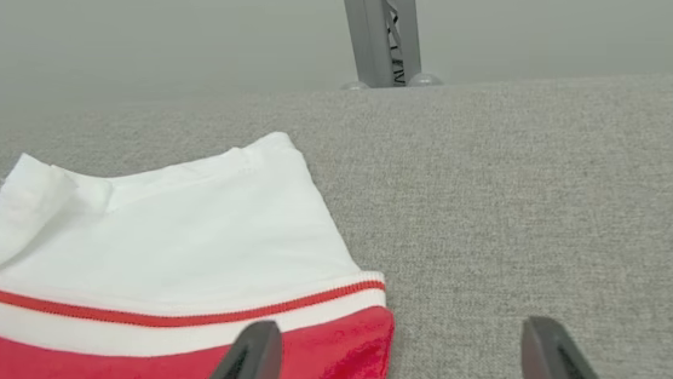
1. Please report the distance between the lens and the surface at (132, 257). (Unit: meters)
0.217
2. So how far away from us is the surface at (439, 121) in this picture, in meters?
0.282
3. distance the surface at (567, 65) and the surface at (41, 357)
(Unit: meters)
0.528
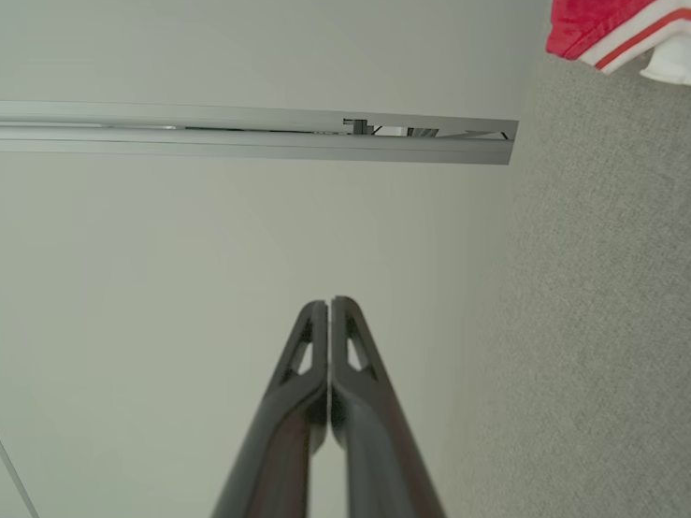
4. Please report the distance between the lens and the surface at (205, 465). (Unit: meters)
0.947
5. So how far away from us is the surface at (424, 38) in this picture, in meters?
0.620
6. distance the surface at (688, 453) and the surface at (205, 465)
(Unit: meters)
0.956
